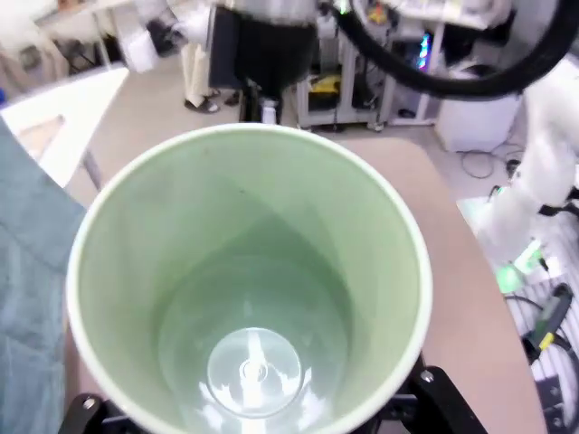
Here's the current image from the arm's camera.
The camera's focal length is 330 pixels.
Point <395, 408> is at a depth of 3.4 inches.
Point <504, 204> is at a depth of 20.7 inches.
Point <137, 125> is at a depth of 88.8 inches.
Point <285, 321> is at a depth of 6.6 inches.
